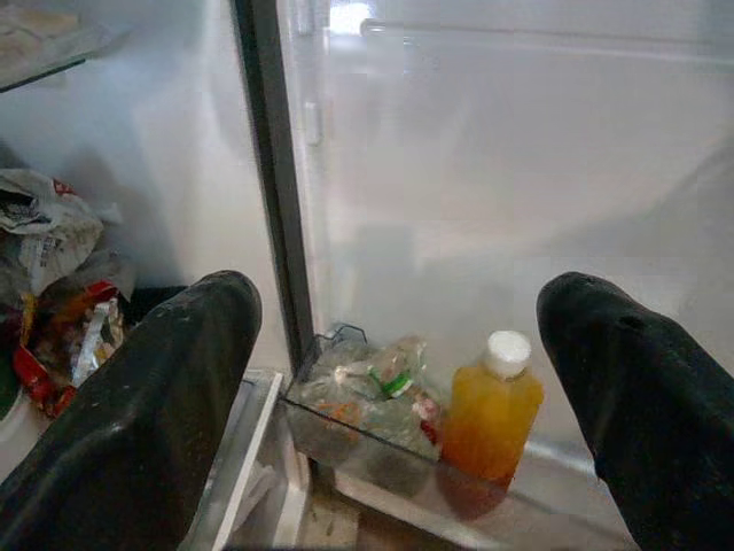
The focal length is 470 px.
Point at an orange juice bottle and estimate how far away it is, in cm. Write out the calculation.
Pixel: (496, 395)
Endpoints: (450, 409), (526, 438)
Size in the image = √((526 - 450)² + (438 - 409)²) = 81 px
True size ≈ 6.0 cm
Distance = focal length × true size / size in the image = 470 × 6.0 / 81 = 34.8 cm
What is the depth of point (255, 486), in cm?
47.9
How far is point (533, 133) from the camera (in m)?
0.32
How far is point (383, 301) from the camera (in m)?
0.44
